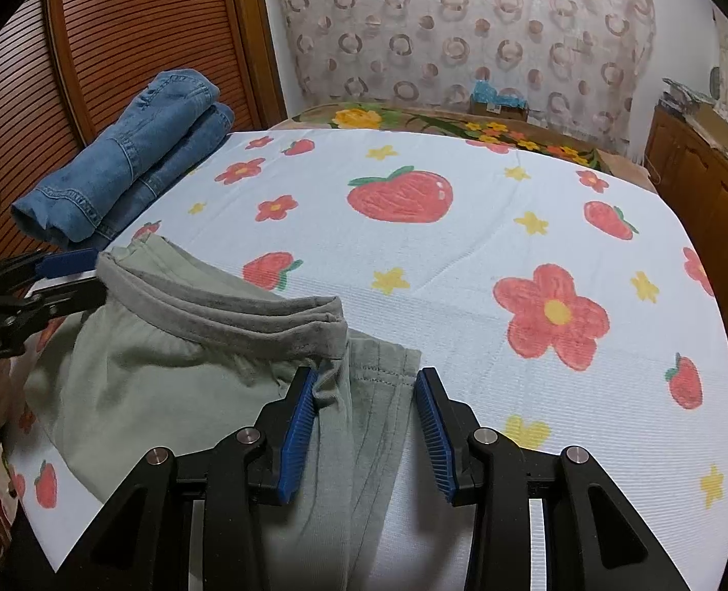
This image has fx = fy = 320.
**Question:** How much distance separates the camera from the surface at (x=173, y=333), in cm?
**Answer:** Around 14.1 centimeters

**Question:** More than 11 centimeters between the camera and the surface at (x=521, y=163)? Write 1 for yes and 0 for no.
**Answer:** 1

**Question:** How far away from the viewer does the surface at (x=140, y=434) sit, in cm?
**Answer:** Around 11.5 centimeters

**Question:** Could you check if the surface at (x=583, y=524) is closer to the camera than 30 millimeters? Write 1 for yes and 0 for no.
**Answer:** 0

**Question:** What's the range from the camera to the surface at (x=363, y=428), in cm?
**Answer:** Around 11.6 centimeters

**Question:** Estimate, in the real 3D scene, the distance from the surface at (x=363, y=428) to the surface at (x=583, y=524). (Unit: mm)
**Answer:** Around 88 millimeters

